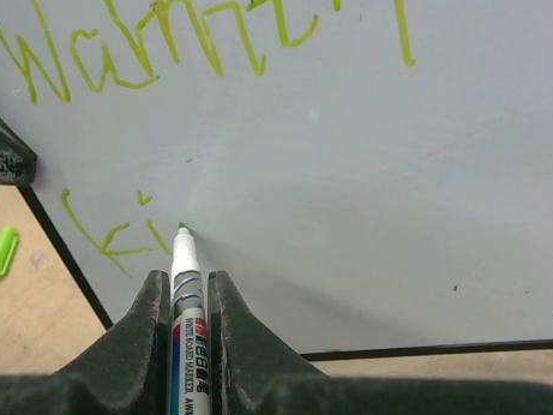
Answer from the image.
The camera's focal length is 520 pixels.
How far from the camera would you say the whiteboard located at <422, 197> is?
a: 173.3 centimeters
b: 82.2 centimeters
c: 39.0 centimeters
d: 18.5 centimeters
d: 18.5 centimeters
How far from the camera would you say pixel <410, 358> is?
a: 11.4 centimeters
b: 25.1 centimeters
b: 25.1 centimeters
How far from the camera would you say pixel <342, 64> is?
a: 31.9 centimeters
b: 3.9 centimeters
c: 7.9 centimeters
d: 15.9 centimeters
d: 15.9 centimeters
